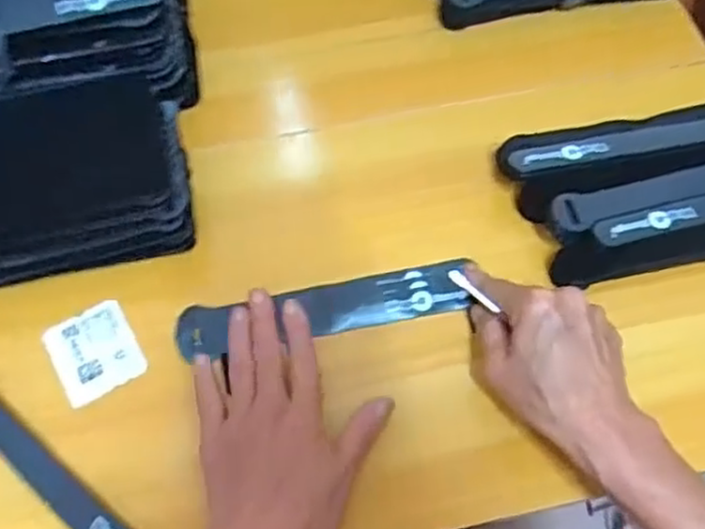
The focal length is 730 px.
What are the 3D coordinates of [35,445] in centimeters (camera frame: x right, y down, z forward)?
(-18.5, 10.5, 42.2)

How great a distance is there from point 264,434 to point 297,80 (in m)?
0.309

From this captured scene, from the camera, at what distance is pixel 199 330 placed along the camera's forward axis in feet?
1.535

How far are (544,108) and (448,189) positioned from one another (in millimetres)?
92

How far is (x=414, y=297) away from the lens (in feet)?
1.553

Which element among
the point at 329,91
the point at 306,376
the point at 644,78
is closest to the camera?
the point at 306,376

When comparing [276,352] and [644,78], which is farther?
[644,78]

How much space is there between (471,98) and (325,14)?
15.1 centimetres

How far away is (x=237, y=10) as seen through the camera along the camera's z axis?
2.006 ft

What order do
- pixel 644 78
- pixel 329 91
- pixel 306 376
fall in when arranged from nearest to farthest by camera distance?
pixel 306 376
pixel 644 78
pixel 329 91

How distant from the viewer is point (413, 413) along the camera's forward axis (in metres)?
0.450

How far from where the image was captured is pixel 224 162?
560 millimetres

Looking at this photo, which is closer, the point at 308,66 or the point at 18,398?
the point at 18,398

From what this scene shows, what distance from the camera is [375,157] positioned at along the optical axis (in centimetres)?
56.6

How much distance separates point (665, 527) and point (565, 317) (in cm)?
11.4

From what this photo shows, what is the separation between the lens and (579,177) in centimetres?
48.2

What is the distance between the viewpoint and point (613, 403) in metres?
0.383

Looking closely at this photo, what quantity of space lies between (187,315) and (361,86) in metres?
0.238

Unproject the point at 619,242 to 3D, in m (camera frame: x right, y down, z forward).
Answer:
(0.168, -0.014, 0.456)

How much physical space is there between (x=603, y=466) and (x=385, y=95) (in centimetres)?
33.4

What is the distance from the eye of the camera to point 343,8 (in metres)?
0.613

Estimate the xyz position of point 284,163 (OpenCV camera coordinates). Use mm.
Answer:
(-53, -79, 566)
